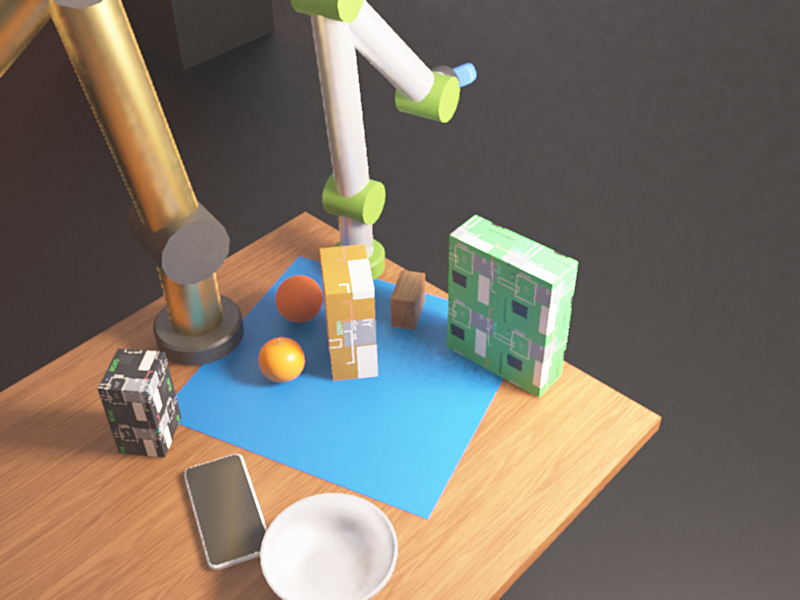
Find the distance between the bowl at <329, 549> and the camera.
About 1.11 meters.

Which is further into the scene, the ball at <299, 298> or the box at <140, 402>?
The ball, by depth.

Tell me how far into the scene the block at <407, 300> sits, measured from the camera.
That's 1.36 meters.

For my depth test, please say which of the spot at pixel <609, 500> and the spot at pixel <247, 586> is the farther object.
The spot at pixel <609, 500>.

